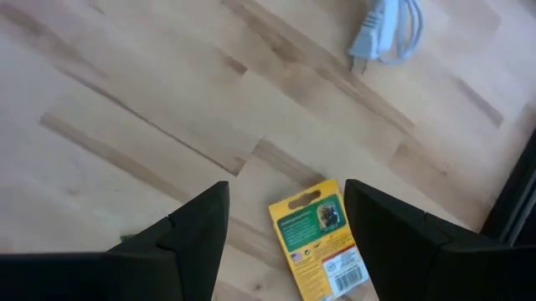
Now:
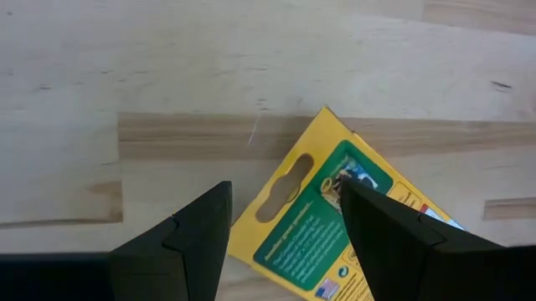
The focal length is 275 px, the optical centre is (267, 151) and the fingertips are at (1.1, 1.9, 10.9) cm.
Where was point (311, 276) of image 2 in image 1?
[293, 245]
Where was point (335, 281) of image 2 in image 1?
[301, 254]
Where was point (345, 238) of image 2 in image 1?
[315, 236]
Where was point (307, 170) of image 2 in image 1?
[316, 197]
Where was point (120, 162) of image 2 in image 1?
[250, 154]
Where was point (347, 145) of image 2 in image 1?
[335, 196]
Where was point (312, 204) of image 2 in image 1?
[310, 212]
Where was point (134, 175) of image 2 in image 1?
[252, 162]
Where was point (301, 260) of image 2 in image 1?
[293, 235]
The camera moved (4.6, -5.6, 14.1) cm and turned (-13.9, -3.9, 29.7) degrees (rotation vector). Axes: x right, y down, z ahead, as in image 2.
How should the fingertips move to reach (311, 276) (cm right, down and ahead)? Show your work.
Same point in image 1: (293, 245)
Lens distortion: small
Corrected for the turn = (293, 245) rotated by (13.9, 3.9, -29.7) degrees = (335, 150)
Parallax in y = 150 - 276 = -126 px
Pixels from centre = 150 - 151 = -1 px
Depth = (focal length · move down - pixels from centre · move ahead) / parallax = (275 · (-5.6) - (-1) · 14.1) / (-126) = (-1540 - (-14.1)) / (-126) = -1525.9 / (-126) = 12.1 cm
Right of the camera = (x - centre x) · depth / focal length = (311 - 267) · 12.1 / 275 = 1.9 cm
Down from the camera = (y - centre y) · depth / focal length = (276 - 151) · 12.1 / 275 = 5.5 cm
From the fingertips = (right, down, depth) - fingertips = (1.9, 5.5, 12.1) - (1.1, 1.9, 10.9) = (0.8, 3.6, 1.2) cm
Between the fingers? no
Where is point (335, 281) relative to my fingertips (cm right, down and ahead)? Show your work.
Same point in image 1: (301, 254)
Lens distortion: small
Corrected for the turn = (301, 254) rotated by (13.9, 3.9, -29.7) degrees = (346, 153)
Parallax in y = 153 - 281 = -128 px
Pixels from centre = 153 - 151 = 2 px
Depth = (focal length · move down - pixels from centre · move ahead) / parallax = (275 · (-5.6) - 2 · 14.1) / (-128) = (-1540 - 28.2) / (-128) = -1568.2 / (-128) = 12.3 cm
Right of the camera = (x - centre x) · depth / focal length = (335 - 267) · 12.3 / 275 = 3.0 cm
Down from the camera = (y - centre y) · depth / focal length = (281 - 151) · 12.3 / 275 = 5.8 cm
From the fingertips = (right, down, depth) - fingertips = (3.0, 5.8, 12.3) - (1.1, 1.9, 10.9) = (1.9, 3.9, 1.4) cm
Between the fingers? no
